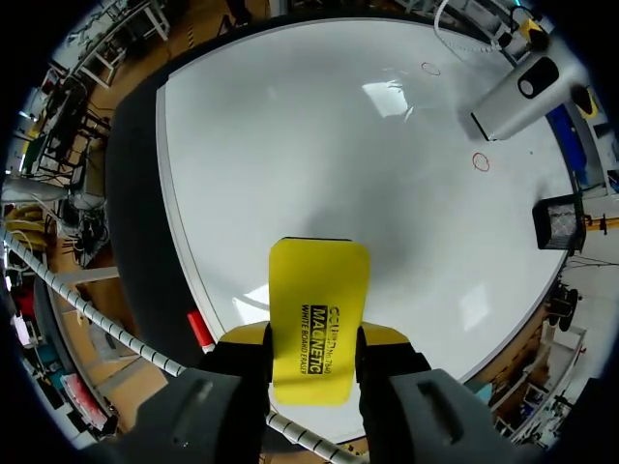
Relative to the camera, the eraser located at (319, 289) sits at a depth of 9.0 cm.
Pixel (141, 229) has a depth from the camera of 17.5 cm.
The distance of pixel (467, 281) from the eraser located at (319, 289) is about 18.9 cm.
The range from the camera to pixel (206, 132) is 17.6 cm.
